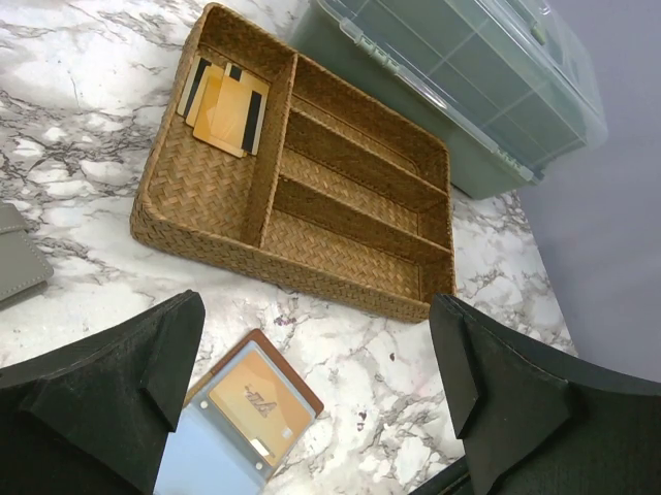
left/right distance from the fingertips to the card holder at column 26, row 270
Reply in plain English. Maybe 20.5 cm to the left.
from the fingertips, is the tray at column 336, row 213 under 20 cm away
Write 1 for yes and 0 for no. 0
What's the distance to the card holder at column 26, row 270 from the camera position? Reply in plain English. I'd say 27.6 cm.
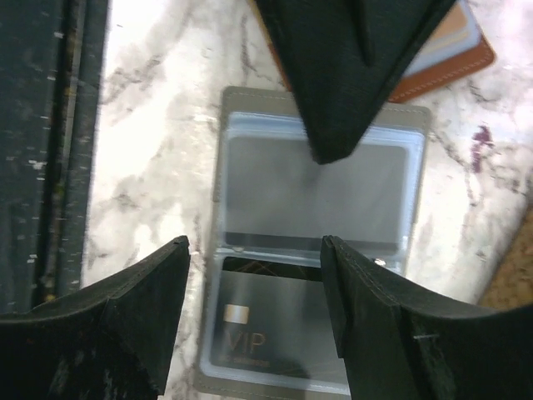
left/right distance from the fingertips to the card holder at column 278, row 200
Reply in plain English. Maybe 1.1 cm to the right.
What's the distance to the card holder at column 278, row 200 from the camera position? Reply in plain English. I'd say 16.4 cm.
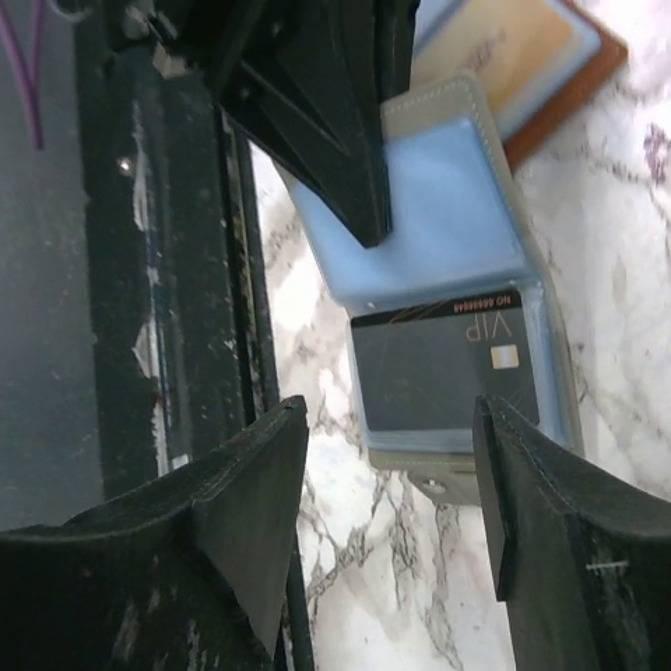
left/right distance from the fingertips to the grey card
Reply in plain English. Maybe 1.2 cm to the right.
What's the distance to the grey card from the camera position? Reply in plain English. I'd say 23.4 cm.
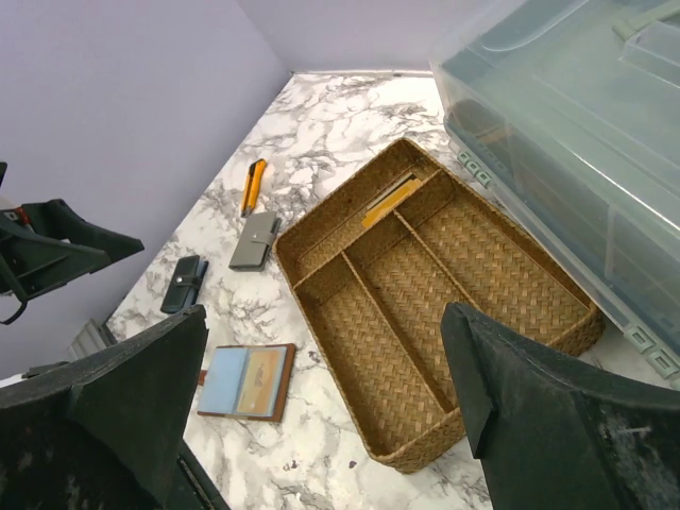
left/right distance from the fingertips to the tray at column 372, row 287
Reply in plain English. Maybe 4.4 cm to the right.
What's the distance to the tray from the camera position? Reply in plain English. I'd say 53.5 cm.
